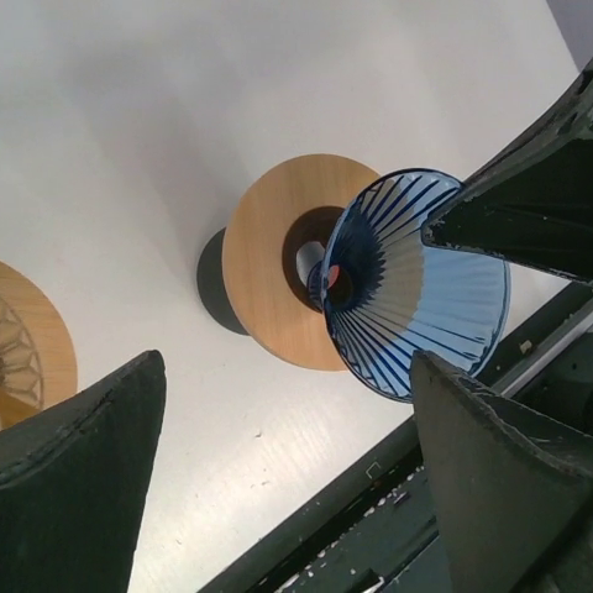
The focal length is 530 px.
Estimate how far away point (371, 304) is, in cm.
26.7
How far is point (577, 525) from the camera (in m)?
0.062
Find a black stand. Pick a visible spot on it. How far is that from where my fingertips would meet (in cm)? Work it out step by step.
Where the fingertips would meet: pixel (287, 362), depth ≈ 14.9 cm
Black stand: pixel (208, 268), depth ≈ 41.0 cm
Ahead = object depth - fingertip depth = 41.0 - 14.9 = 26.1 cm
Right of the fingertips ≈ -6.4 cm
Down from the fingertips ≈ -4.1 cm
Straight-line distance = √(ahead² + right² + down²) = √(26.1² + (-6.4)² + (-4.1)²) = 27.2 cm
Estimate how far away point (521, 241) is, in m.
0.219
